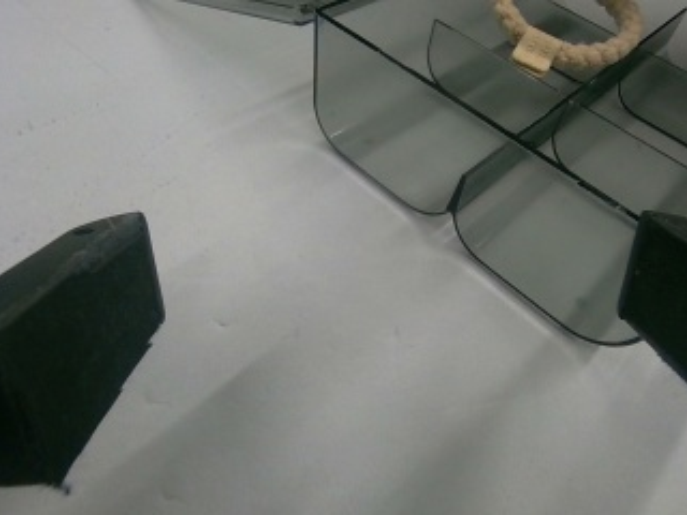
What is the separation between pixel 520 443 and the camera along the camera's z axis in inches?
4.42

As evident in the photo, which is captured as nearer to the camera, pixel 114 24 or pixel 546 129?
pixel 546 129

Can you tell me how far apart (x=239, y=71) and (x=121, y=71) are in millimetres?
43

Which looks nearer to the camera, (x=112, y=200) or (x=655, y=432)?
(x=655, y=432)

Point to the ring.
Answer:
[561, 48]

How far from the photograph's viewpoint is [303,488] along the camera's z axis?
0.102 meters

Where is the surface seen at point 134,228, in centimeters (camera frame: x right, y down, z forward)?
(-3.2, -0.5, 7.4)

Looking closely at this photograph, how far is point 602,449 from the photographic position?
0.371ft

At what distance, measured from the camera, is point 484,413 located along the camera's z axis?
0.116 metres

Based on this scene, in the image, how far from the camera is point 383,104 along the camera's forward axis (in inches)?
5.20

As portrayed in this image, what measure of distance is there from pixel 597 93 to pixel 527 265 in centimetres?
9.9

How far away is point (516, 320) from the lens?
0.433 feet

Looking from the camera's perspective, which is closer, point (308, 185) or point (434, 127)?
point (434, 127)

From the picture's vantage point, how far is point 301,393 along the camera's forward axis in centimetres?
11.4

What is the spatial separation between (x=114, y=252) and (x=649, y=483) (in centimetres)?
12.9

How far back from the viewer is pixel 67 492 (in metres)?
0.098

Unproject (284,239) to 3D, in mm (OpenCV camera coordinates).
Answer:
(-17, -5, 140)

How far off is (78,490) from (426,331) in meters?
0.087
